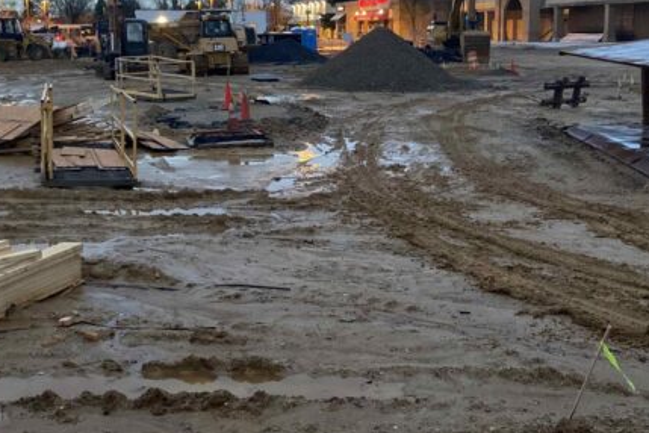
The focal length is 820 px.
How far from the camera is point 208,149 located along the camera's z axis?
17154 mm

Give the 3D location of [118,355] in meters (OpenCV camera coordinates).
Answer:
(-1.60, 1.08, 6.44)

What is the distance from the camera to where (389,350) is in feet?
21.0

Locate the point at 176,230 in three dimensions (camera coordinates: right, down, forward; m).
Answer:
(-1.87, 0.18, 10.42)

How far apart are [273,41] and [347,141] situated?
127ft

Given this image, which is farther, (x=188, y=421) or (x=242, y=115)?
(x=242, y=115)

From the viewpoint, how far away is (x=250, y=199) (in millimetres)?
12491

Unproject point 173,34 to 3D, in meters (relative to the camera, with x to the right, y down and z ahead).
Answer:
(-8.05, -9.72, 43.72)

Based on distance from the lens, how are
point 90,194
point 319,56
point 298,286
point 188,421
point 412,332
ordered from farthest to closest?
point 319,56
point 90,194
point 298,286
point 412,332
point 188,421

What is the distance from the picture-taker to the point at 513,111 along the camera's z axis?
78.8 ft

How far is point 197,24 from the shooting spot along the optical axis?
146 feet

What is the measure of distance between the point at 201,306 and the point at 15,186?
6766 millimetres

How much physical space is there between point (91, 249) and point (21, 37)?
48227mm

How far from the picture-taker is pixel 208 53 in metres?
37.8

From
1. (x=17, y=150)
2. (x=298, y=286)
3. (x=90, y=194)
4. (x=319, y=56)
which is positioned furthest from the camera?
(x=319, y=56)

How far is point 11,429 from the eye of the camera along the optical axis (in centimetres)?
520

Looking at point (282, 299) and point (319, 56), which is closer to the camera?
point (282, 299)

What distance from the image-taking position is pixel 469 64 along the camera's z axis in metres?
43.0

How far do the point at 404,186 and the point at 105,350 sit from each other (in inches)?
296

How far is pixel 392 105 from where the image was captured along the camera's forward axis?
26323 mm

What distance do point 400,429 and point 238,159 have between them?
11.5 meters

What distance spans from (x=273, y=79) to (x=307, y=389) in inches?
1250

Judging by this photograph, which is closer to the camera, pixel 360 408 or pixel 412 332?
pixel 360 408
